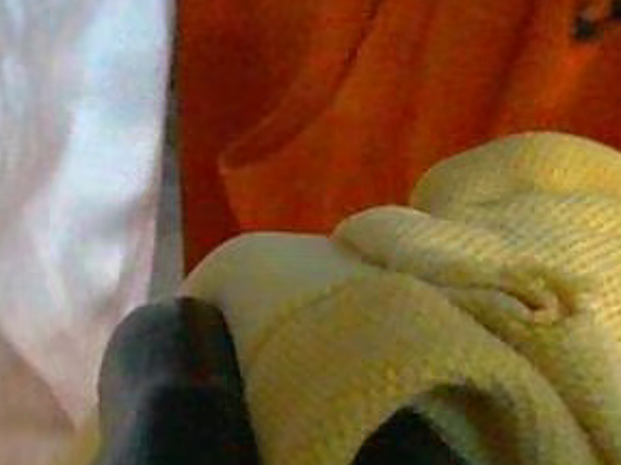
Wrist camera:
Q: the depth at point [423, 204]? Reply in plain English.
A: The distance between the lens and point [423, 204] is 10.2 cm.
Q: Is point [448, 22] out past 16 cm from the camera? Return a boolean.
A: true
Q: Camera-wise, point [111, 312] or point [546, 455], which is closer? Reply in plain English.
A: Between point [111, 312] and point [546, 455], the one more in the foreground is point [546, 455].
